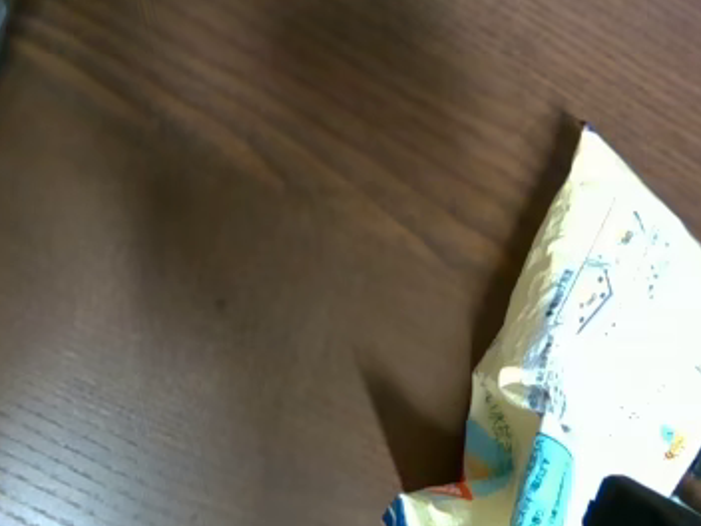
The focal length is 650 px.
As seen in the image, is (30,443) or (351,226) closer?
(30,443)

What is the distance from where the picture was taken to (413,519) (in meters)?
0.215

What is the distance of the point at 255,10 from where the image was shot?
0.916 ft

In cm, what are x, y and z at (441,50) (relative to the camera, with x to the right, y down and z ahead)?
(4.0, -9.6, 30.3)

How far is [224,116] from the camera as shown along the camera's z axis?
0.271m

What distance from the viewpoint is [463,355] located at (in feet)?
0.959

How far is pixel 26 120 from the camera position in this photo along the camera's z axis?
0.247 m

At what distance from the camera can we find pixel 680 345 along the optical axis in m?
0.274

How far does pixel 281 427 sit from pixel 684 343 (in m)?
0.165

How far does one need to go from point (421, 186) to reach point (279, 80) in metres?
0.077

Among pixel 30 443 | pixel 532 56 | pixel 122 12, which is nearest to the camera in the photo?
pixel 30 443

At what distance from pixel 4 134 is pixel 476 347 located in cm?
21.8

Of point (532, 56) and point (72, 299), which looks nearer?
point (72, 299)

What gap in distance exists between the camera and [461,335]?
293mm

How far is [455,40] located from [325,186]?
0.304 ft

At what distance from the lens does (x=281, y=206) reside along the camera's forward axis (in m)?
0.274

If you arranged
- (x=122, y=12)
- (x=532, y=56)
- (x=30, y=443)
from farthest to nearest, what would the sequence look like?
(x=532, y=56) > (x=122, y=12) > (x=30, y=443)

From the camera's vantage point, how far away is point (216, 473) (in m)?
0.256

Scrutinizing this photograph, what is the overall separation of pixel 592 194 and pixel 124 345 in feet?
0.641

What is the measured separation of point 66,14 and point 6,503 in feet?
0.646

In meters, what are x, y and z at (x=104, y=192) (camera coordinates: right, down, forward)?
(-0.100, -0.029, 0.253)

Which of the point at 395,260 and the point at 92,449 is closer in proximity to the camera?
the point at 92,449

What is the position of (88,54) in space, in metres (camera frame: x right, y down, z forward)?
(-0.108, -0.086, 0.256)
